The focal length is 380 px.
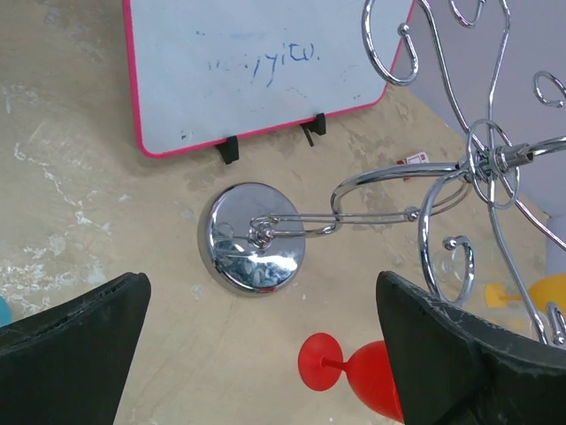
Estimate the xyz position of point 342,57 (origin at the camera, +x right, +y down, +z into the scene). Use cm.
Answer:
(8.1, -21.0, 51.7)

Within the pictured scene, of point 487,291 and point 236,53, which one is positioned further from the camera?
point 487,291

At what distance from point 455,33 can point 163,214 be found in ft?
1.823

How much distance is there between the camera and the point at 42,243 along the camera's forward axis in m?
0.371

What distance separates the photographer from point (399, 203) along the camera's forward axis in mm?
663

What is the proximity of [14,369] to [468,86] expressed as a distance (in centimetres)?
80.1

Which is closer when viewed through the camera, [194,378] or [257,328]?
[194,378]

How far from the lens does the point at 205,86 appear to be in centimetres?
40.8

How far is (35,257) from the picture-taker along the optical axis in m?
0.366

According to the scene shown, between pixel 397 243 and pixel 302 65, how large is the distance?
332 millimetres

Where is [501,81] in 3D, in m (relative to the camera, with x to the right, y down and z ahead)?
(0.394, -0.236, 0.682)

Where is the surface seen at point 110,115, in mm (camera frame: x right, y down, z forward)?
(-197, -111, 433)

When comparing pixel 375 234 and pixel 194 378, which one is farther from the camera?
pixel 375 234

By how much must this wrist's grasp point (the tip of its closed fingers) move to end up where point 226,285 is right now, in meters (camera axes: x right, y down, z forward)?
(-0.059, 0.062, 0.310)

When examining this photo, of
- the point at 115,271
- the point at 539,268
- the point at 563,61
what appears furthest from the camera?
the point at 539,268

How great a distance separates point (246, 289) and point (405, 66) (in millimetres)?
526

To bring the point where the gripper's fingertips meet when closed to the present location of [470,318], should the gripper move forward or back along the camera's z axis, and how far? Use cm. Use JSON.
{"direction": "back", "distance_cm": 5.2}

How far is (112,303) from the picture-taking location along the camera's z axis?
115 millimetres

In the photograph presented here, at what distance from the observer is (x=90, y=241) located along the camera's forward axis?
0.395 m

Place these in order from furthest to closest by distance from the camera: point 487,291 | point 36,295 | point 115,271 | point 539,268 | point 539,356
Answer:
1. point 539,268
2. point 487,291
3. point 115,271
4. point 36,295
5. point 539,356

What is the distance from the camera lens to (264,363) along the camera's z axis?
46.9 cm

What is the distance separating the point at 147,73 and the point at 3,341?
13.01 inches

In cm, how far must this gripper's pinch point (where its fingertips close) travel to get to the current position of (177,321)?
31.2

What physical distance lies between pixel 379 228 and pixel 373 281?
3.45 inches

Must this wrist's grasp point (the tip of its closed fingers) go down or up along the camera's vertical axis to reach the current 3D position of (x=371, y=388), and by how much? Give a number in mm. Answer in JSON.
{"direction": "down", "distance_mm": 154}

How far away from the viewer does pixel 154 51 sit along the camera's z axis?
13.85 inches

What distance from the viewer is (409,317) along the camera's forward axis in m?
0.112
